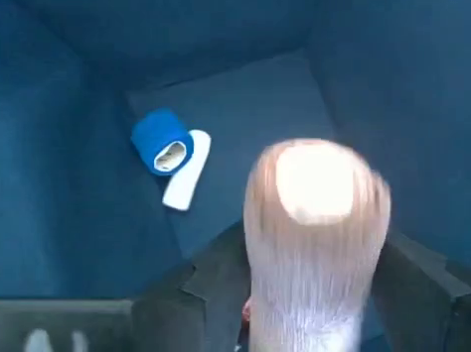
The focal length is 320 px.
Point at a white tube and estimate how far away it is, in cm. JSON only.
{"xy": [186, 183], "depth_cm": 29.6}
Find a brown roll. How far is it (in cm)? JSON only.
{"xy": [315, 193], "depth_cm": 7.8}
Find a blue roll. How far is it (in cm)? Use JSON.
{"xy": [158, 144], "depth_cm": 27.7}
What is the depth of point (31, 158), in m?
0.166
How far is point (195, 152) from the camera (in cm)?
30.2
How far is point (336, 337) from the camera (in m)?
0.094
